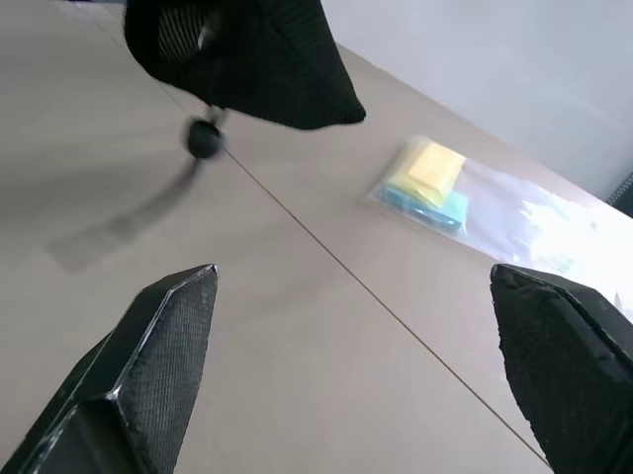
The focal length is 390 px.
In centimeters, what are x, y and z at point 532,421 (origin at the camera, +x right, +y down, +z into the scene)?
(4.4, 3.7, 7.8)

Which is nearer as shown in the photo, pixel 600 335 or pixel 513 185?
pixel 600 335

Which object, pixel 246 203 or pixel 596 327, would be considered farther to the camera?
pixel 246 203

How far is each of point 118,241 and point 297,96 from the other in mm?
154

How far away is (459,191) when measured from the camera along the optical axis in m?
0.403

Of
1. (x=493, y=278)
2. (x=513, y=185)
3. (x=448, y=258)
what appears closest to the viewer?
(x=493, y=278)

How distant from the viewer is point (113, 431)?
57 millimetres

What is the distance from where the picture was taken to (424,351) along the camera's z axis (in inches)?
9.42

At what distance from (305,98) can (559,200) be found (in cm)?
44.2

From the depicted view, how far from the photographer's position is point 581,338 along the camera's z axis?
0.212 ft

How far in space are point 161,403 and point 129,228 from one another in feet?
0.624

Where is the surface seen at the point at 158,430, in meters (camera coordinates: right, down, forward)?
(-0.026, 0.033, 0.066)

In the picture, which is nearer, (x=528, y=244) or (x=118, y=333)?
(x=118, y=333)

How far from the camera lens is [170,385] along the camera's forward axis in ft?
0.233

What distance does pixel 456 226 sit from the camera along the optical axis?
0.361 meters

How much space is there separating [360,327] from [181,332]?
0.176m

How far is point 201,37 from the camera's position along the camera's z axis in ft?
0.384

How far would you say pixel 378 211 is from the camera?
343 millimetres

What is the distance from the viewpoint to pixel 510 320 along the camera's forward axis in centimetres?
8.8

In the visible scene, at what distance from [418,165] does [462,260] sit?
0.130 meters

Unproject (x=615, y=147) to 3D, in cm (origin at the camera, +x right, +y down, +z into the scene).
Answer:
(61.5, -18.0, 78.3)

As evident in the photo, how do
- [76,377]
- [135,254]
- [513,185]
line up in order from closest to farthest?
[76,377]
[135,254]
[513,185]

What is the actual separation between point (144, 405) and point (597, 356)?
0.073m
